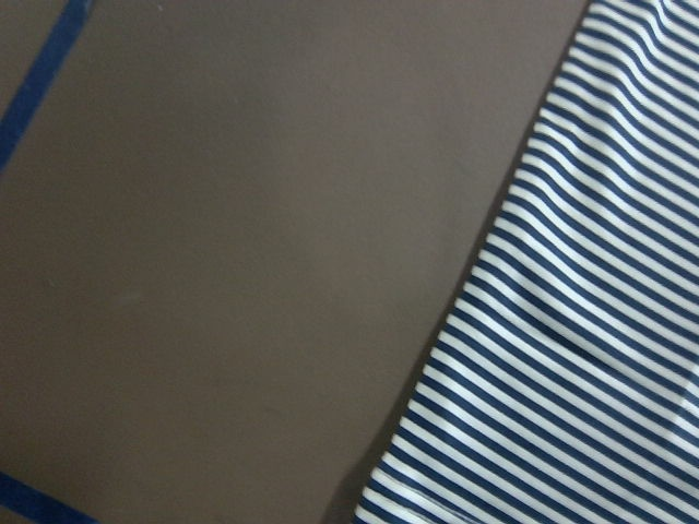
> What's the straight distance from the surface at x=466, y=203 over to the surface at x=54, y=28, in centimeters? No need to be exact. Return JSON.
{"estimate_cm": 16}
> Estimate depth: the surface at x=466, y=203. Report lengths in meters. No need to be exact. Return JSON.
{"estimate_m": 0.18}
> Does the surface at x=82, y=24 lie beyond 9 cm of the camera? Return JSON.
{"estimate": true}
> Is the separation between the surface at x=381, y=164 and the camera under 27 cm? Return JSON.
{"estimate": true}
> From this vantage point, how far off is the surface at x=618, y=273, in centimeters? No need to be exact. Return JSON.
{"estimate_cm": 18}
